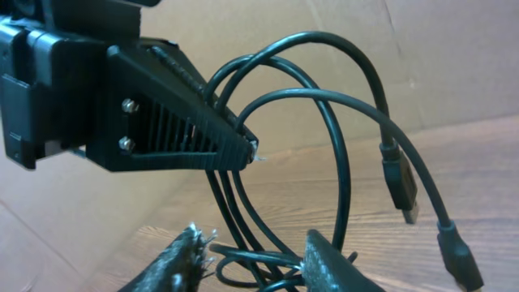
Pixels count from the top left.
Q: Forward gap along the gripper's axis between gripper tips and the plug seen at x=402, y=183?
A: 0.043 meters
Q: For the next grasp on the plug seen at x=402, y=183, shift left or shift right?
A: right
